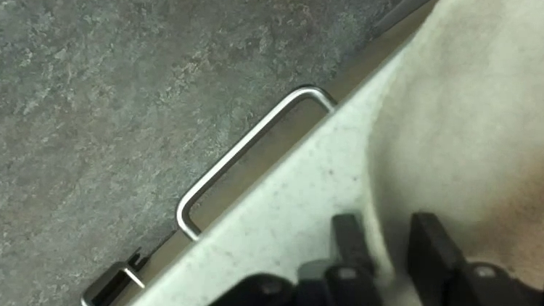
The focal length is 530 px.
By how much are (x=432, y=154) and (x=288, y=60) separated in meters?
0.906

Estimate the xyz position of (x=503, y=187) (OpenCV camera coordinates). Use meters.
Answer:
(0.077, 0.011, 0.174)

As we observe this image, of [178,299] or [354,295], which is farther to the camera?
[178,299]

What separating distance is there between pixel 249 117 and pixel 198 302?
2.962 feet

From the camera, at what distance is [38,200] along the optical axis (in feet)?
3.677

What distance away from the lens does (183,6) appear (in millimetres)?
1061

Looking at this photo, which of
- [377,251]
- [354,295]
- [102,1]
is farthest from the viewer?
[102,1]

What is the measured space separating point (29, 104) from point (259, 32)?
489 mm

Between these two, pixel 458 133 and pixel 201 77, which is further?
pixel 201 77

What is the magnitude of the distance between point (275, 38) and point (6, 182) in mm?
634

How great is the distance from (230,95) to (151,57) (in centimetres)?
17.2

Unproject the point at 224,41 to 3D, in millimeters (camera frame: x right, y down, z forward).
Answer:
(-93, -219, 1064)

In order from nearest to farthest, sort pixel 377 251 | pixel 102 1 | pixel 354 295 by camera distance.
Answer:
pixel 354 295, pixel 377 251, pixel 102 1

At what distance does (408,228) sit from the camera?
0.174 metres

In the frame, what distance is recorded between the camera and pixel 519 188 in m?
0.174

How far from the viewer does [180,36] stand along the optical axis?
1.067 meters

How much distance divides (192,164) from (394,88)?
946mm

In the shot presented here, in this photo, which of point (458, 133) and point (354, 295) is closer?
point (354, 295)

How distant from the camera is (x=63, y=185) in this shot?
111.4cm

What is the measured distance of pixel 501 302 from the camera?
11.0 centimetres

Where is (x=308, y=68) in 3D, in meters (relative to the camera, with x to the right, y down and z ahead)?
(0.073, -0.167, 1.061)

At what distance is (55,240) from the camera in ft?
3.710

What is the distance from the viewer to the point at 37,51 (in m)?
1.082
